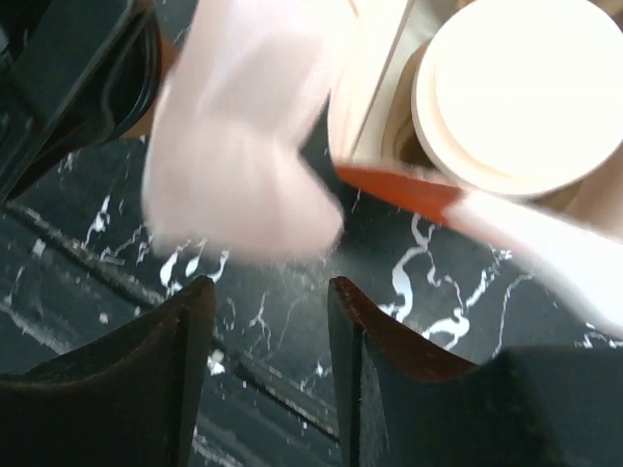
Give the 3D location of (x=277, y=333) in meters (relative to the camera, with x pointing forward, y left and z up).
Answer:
(0.327, 0.025, -0.073)

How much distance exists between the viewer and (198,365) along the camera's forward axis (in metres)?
0.117

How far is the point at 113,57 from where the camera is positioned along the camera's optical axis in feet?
0.461

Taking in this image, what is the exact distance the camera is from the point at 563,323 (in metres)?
0.303

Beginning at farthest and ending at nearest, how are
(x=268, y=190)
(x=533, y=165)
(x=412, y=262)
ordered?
(x=412, y=262) → (x=268, y=190) → (x=533, y=165)

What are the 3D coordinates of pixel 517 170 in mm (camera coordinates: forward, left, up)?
(187, -84, 26)

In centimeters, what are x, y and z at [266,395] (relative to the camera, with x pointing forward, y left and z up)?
(33.7, 3.4, -12.2)

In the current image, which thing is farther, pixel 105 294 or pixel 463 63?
pixel 105 294

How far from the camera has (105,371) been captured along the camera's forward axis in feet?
0.226

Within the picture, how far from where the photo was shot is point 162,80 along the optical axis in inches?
8.96

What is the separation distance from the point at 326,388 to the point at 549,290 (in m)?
0.166

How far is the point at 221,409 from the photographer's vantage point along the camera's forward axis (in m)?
0.342

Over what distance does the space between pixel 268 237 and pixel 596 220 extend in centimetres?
15.2

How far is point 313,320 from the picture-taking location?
322 millimetres

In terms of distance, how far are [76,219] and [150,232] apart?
0.060 m

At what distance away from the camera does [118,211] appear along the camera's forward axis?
1.078 feet

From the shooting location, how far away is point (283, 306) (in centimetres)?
32.3

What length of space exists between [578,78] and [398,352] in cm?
16.2

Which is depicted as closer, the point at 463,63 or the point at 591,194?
the point at 463,63

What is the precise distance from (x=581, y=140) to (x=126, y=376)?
191 mm

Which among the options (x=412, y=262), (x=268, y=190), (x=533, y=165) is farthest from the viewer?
(x=412, y=262)

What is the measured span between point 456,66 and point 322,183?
0.448ft

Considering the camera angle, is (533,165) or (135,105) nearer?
(533,165)
